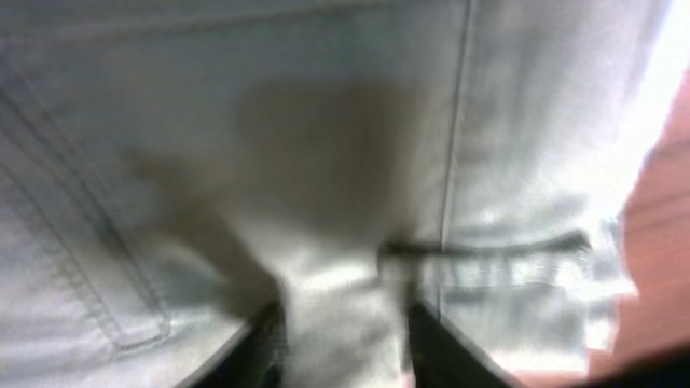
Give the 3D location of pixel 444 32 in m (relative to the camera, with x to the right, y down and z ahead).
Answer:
(0.019, -0.031, 0.068)

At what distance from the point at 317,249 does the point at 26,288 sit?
0.242ft

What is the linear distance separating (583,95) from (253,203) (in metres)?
0.08

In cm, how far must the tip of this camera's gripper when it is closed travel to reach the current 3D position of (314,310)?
1.2

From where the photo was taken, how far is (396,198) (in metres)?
0.09

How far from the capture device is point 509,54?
0.07 meters

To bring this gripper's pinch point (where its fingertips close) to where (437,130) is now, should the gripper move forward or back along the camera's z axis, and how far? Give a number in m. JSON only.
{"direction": "back", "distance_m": 0.017}

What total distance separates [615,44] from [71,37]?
108mm

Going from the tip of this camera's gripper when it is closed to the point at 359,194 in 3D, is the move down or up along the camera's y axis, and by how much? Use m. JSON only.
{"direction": "up", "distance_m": 0.034}

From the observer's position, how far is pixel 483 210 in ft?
0.31

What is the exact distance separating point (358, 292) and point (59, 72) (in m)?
0.09

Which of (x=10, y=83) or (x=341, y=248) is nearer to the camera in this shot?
(x=10, y=83)

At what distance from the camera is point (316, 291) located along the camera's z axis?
0.325 ft

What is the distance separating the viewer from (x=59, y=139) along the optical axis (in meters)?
0.07

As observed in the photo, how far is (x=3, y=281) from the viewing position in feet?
0.28

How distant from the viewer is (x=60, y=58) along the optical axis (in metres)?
0.06

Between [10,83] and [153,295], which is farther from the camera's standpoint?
[153,295]

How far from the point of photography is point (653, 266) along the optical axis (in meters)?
0.13

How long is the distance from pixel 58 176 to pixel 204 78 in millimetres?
40

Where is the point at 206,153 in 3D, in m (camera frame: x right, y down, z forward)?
(-0.030, -0.009, 0.074)

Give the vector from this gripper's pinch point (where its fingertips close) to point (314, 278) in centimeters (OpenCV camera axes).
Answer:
(-0.8, -1.1, 0.1)

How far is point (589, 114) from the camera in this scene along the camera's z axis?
0.277ft

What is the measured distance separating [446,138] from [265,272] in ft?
0.19

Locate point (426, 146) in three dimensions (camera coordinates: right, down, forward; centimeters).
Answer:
(1.8, -1.1, 8.0)

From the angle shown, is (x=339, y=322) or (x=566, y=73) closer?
(x=566, y=73)
